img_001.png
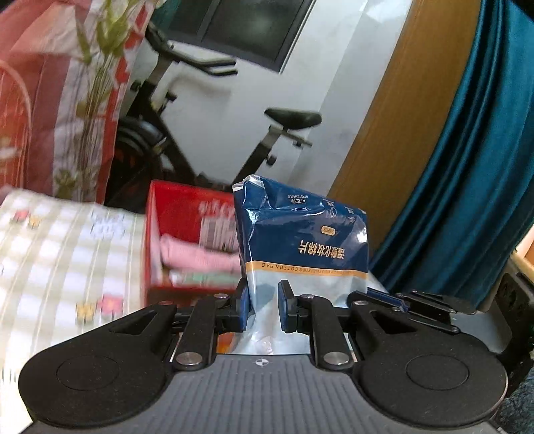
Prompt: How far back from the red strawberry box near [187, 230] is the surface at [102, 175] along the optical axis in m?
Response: 0.409m.

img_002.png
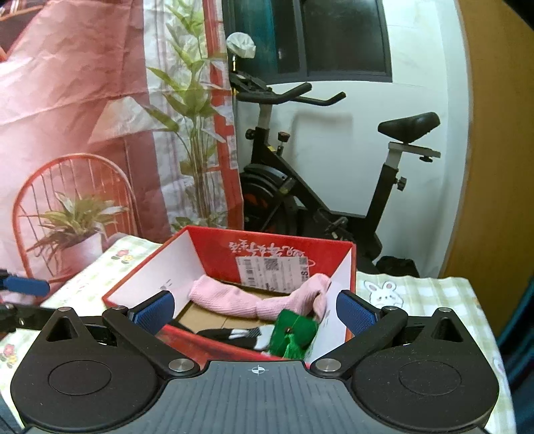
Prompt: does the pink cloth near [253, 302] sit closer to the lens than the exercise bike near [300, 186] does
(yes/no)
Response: Yes.

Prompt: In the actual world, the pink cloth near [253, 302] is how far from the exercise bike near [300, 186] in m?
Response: 0.777m.

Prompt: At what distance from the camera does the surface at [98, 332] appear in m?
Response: 0.072m.

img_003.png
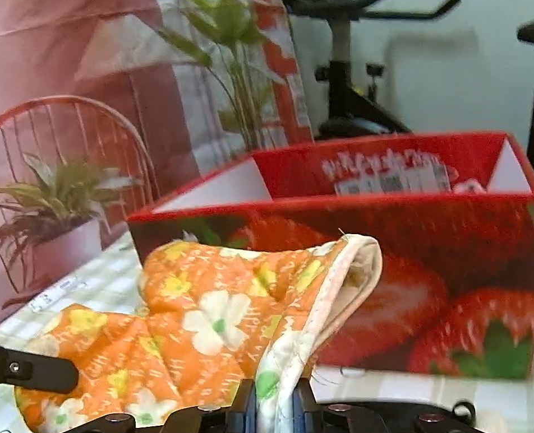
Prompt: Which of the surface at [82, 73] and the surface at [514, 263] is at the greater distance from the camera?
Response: The surface at [82, 73].

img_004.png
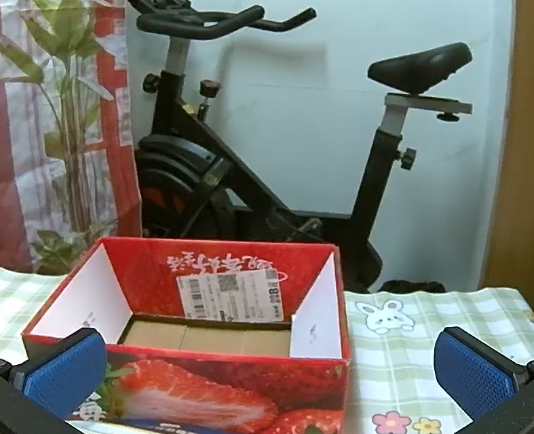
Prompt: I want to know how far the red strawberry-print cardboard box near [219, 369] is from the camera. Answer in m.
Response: 0.422m.

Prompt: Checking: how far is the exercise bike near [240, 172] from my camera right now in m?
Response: 1.338m.

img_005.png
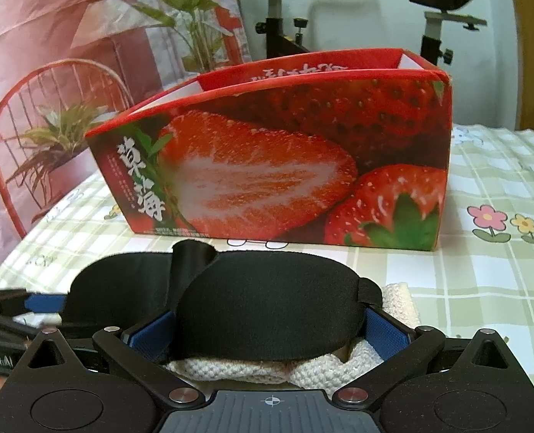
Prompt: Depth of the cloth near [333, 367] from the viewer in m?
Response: 0.101m.

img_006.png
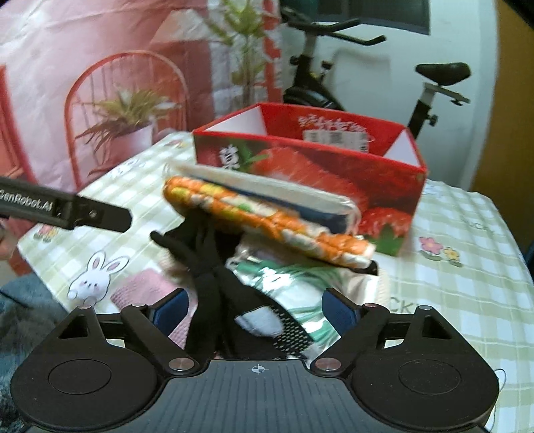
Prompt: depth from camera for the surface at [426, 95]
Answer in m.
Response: 0.700m.

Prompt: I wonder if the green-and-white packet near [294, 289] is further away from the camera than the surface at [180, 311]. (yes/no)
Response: Yes.

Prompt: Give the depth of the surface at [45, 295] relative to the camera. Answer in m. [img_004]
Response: 0.744m.

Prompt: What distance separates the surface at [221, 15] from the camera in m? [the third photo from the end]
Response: 1.281m.

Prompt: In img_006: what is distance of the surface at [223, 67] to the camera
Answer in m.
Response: 0.761m.

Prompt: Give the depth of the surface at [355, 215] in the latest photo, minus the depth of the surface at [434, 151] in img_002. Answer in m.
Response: -0.510m.

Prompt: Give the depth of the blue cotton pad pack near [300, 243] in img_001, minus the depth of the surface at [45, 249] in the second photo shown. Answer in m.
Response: -0.355m.

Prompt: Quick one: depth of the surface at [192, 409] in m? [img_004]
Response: 0.445m.

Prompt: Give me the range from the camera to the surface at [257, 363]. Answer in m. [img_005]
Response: 0.114m.

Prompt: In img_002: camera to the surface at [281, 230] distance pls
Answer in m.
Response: 1.224m.

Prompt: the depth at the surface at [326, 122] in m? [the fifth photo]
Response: 0.160m.

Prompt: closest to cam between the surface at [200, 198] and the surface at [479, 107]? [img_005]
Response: The surface at [200, 198].

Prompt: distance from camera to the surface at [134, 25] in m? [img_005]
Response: 0.603m.

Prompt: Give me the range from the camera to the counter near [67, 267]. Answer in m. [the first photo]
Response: 0.305m.

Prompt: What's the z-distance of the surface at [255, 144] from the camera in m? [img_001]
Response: 1.321m.

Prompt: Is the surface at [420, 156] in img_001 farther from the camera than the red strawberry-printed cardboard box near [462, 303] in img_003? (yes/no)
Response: Yes.

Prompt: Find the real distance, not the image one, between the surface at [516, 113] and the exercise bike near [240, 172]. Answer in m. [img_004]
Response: 0.765m.

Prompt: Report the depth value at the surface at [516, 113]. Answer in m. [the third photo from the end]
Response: 0.744m.

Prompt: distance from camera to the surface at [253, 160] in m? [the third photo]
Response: 0.519m.

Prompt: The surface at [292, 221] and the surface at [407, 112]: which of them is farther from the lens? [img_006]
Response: The surface at [407, 112].

